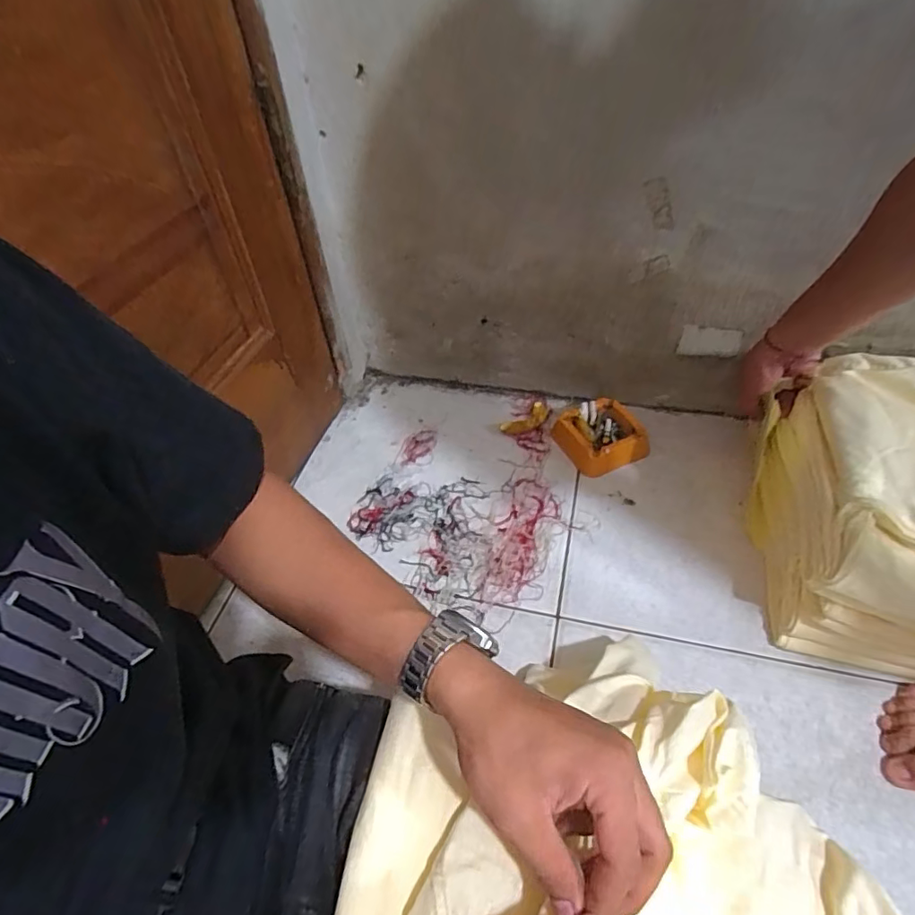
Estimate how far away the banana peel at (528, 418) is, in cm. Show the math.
Edges: (505, 435), (547, 403)
Physical span ~ 8.4 cm
Apparent span = sqrt((547 - 505)**2 + (435 - 403)**2) = 53 px
Focal length ~ 540 px
Distance from the camera = focal length * physical span / apparent span = 540 * 8.4 / 53 = 85.6 cm
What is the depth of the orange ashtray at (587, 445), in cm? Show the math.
Edges: (562, 452), (639, 421)
Physical span ~ 12.5 cm
Apparent span = sqrt((639 - 562)**2 + (452 - 421)**2) = 83 px
Distance from the camera = focal length * physical span / apparent span = 540 * 12.5 / 83 = 81.3 cm
